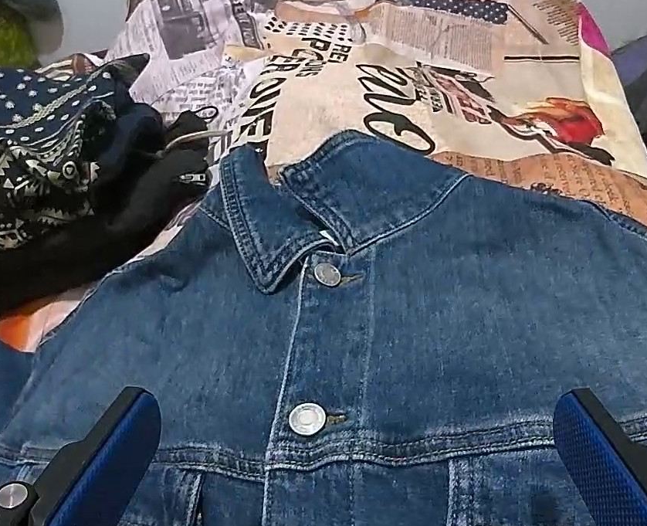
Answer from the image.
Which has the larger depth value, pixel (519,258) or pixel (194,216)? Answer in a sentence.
Pixel (194,216) is further away.
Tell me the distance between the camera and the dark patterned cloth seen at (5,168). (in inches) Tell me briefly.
11.5 inches or so.
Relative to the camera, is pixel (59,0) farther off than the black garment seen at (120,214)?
Yep
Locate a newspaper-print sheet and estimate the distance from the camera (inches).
(445,59), 23.4 inches
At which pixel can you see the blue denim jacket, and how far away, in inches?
(445,337), 8.3 inches
